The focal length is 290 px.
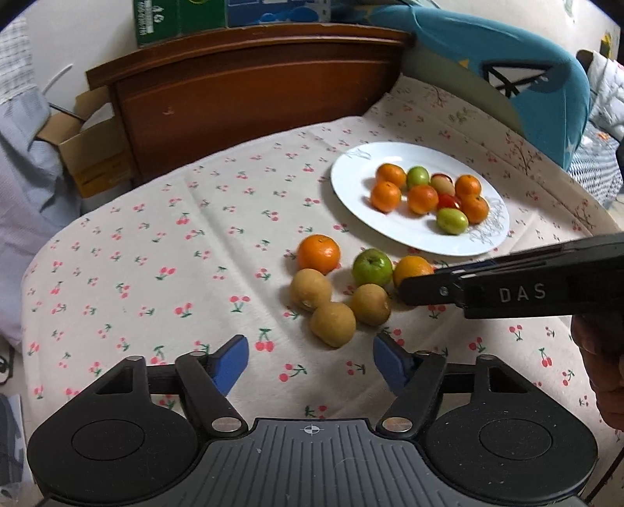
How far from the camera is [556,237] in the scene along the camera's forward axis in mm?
269

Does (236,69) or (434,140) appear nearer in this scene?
(236,69)

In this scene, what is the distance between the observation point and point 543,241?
0.851 ft

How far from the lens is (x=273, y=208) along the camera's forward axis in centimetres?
27.8

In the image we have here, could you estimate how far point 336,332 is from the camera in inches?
6.97

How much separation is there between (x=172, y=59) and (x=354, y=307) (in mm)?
344

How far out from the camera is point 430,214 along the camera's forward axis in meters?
0.27

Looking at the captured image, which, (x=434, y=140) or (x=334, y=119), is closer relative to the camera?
(x=434, y=140)

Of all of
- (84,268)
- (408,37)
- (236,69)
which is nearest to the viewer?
(84,268)

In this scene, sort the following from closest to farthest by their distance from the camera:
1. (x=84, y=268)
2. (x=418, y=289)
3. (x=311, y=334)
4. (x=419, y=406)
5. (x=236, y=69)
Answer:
1. (x=419, y=406)
2. (x=418, y=289)
3. (x=311, y=334)
4. (x=84, y=268)
5. (x=236, y=69)

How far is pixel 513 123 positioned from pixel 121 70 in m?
0.49

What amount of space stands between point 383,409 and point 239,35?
1.343 ft

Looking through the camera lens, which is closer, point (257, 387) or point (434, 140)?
point (257, 387)

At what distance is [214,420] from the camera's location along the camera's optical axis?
2.43 inches

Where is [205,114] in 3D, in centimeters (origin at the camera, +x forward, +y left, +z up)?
(34.0, 14.7, 21.2)

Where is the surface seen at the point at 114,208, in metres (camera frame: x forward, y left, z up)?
(0.272, 0.228, 0.070)

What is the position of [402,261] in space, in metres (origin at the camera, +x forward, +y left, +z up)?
(0.203, -0.064, 0.006)

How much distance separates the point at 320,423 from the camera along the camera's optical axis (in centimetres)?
6.2

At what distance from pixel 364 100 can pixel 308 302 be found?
0.40 metres

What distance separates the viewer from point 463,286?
0.377 ft

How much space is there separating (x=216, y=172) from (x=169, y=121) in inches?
4.55

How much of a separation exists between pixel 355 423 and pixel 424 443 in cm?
1.7

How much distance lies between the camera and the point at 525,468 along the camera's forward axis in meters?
0.04
